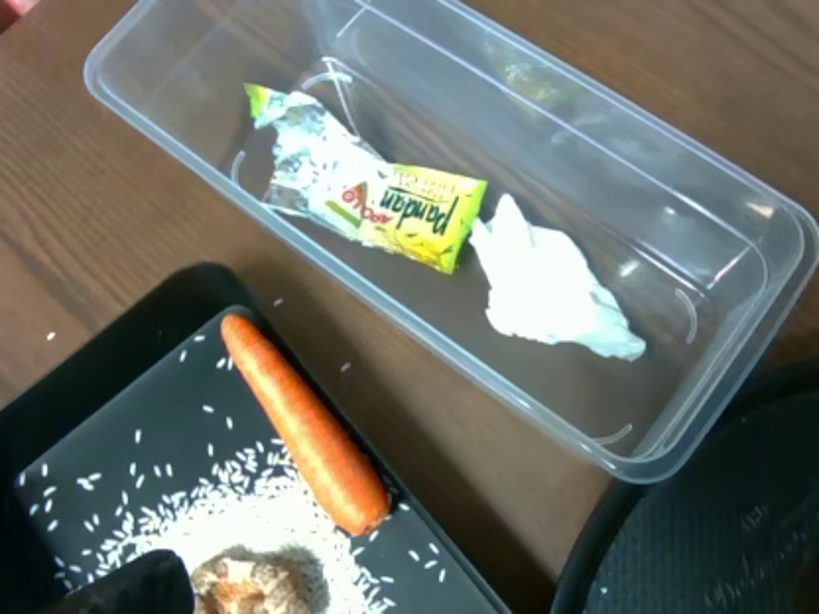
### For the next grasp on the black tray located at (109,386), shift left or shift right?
Left

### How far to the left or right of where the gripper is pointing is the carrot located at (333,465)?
Left: 7.6 cm

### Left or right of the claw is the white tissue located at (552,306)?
Right

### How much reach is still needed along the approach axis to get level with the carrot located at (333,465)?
18.1 cm

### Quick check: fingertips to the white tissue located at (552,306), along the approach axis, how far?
21.9 cm

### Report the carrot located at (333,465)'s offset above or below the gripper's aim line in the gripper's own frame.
Down: 11.1 cm

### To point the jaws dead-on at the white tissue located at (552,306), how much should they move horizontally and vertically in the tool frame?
Right: 2.9 cm, down: 4.4 cm

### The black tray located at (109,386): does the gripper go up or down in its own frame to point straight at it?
Down

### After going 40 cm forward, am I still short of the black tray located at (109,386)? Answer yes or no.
No

